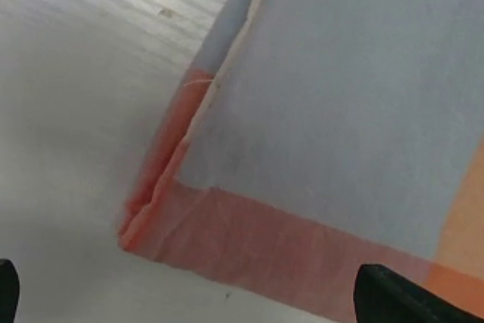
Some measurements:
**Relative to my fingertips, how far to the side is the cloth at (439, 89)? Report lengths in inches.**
Right by 3.1 inches

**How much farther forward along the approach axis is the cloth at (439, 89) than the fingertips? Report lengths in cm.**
6.7 centimetres

